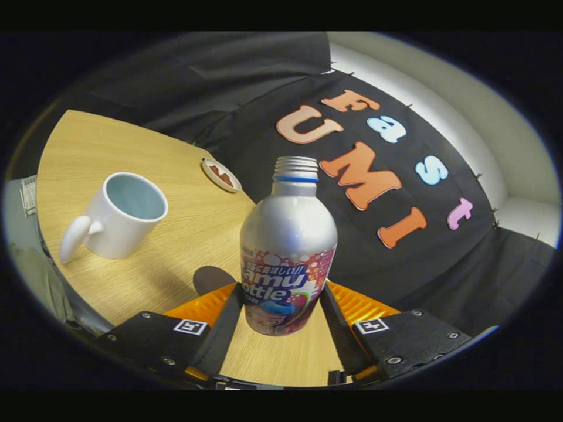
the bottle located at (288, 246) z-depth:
4.1 inches.
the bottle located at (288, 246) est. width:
2.4 inches.
